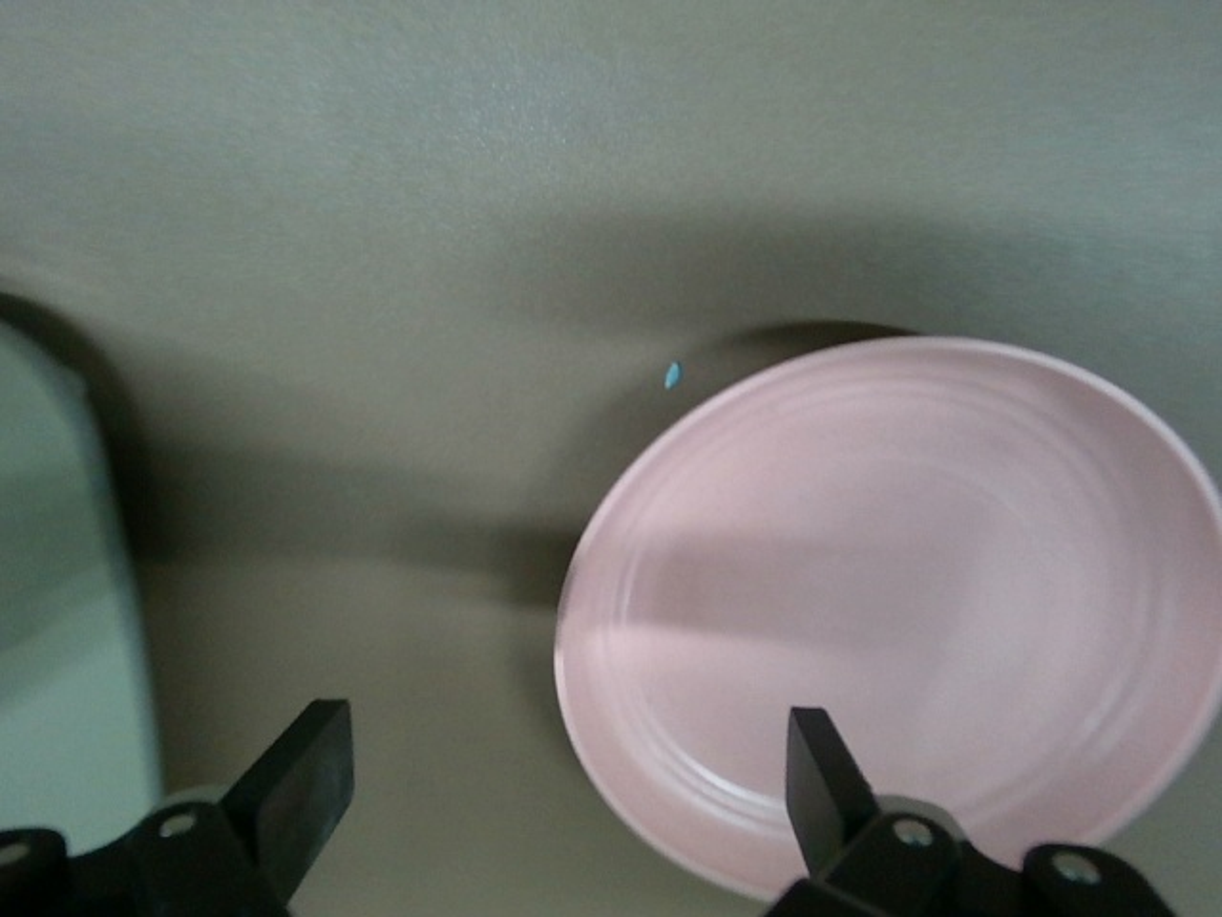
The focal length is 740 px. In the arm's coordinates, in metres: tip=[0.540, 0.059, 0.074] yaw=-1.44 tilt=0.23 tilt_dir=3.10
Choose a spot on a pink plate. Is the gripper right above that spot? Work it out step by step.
Pink plate: at (944, 543)
Going straight down, the gripper lands at: (591, 600)
Error right in the image ≈ 0.112 m
Error up in the image ≈ 0.013 m
Image right, in the arm's axes = (cos(yaw), sin(yaw)) = (cos(-1.44), sin(-1.44)) = (0.130, -0.991)
Image up, in the arm's axes = (-sin(yaw), cos(yaw)) = (0.991, 0.130)
Move = error right × image right + error up × image up = 0.112 × (0.130, -0.991) + 0.013 × (0.991, 0.130) = (0.027, -0.109) m
Goal = tip + move = (0.540, 0.059) + (0.027, -0.109) = (0.567, -0.050) m
Length of the move = √(0.027² + (-0.109)²) = 0.112 m
Lined up (within 0.02 m)? 0.112 ≥ 0.02, so no
